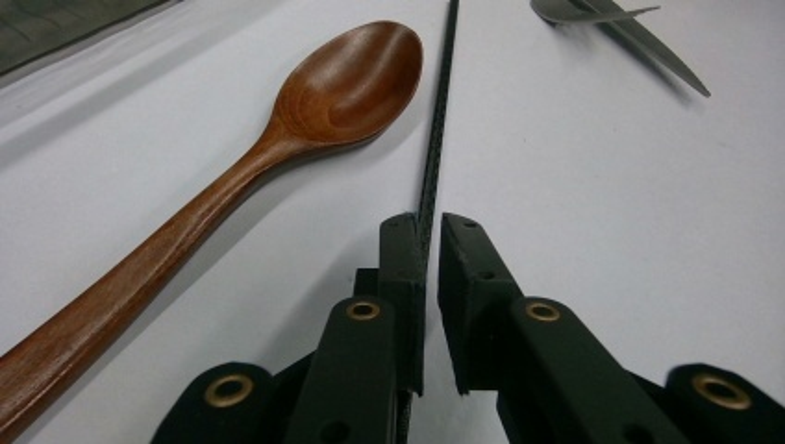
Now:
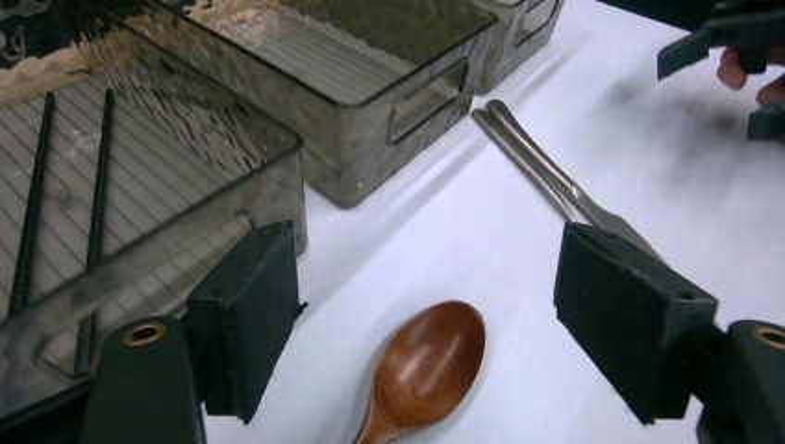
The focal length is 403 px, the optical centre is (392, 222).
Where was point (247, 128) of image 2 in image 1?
out of view
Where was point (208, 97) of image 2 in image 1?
out of view
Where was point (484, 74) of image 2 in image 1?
out of view
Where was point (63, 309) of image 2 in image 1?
out of view
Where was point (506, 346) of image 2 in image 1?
[455, 85]
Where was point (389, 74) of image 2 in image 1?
out of view
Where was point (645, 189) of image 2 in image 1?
out of view
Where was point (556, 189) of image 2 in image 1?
out of view
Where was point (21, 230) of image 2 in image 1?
out of view
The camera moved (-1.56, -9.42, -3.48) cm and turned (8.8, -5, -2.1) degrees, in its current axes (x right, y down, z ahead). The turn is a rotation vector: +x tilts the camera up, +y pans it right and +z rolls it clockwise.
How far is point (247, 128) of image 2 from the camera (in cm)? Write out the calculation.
Same point in image 1: out of view, so can't triangulate
Estimated depth ≈ 20.2 cm
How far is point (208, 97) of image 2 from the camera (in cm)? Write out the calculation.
Same point in image 1: out of view, so can't triangulate
Estimated depth ≈ 21.0 cm
